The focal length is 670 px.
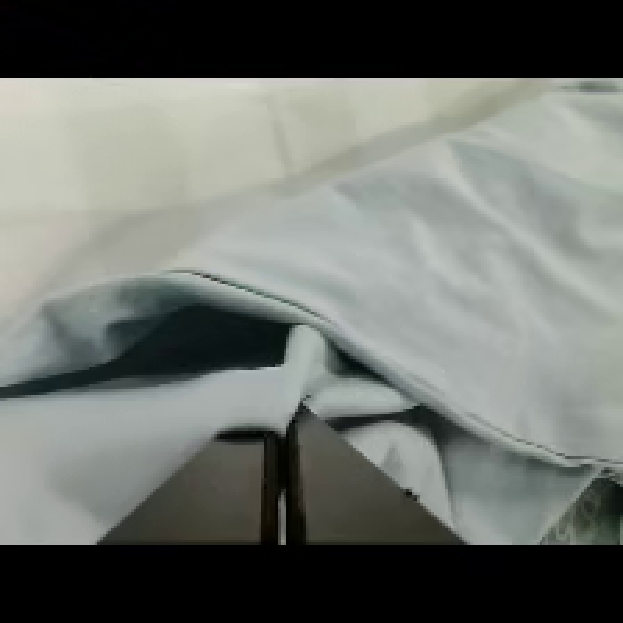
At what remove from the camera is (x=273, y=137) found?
26.7cm

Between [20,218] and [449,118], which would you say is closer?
[20,218]

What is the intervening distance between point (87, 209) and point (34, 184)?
19mm

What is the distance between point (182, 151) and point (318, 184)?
2.23 inches

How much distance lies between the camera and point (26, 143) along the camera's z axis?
0.231 metres

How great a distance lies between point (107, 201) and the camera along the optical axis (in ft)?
0.785

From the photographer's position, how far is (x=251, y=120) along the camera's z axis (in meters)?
0.264

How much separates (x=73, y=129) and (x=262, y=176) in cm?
7.2

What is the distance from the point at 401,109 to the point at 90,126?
132mm

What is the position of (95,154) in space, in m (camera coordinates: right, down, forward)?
(-0.070, -0.060, 0.239)

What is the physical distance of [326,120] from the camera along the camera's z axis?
0.277 m

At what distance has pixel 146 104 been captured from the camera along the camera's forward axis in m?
0.249

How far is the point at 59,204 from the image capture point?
9.17 inches

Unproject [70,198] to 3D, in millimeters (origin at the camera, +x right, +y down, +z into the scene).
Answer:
(-77, -43, 234)

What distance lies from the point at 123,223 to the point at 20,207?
35 mm

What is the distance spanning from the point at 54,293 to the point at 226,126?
9.2cm

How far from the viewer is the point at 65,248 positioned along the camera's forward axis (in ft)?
0.760

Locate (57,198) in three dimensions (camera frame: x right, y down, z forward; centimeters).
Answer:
(-8.1, -4.3, 23.3)

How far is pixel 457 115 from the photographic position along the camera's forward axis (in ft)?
0.991
